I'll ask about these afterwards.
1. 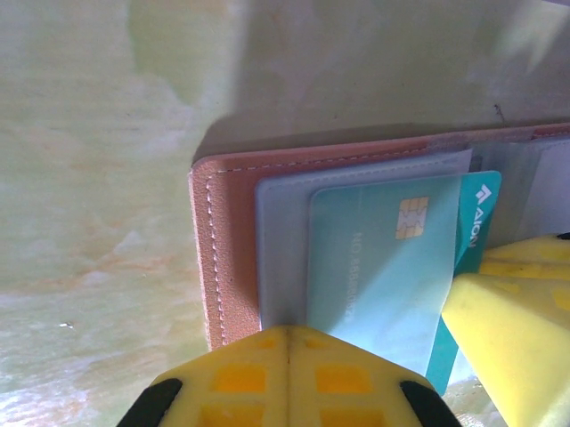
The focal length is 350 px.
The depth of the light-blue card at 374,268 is 9cm.
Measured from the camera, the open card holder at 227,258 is 8cm away.
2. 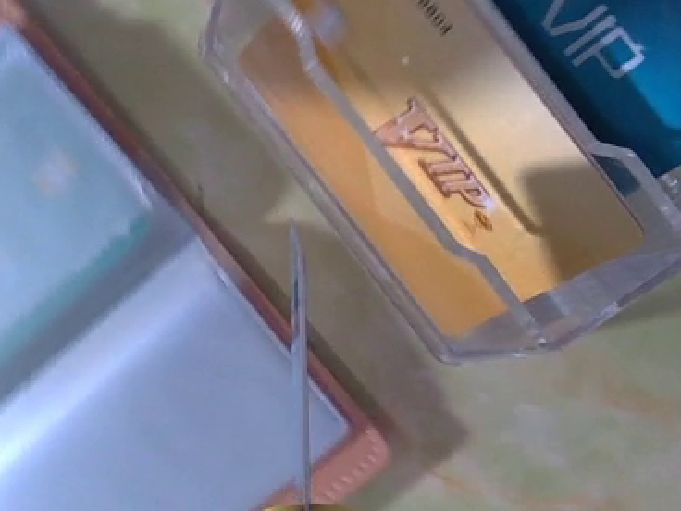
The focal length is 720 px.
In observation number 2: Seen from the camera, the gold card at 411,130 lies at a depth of 16cm.
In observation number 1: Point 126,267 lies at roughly 7cm from the camera.
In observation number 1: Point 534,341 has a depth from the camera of 7cm.
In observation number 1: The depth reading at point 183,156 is 7cm.
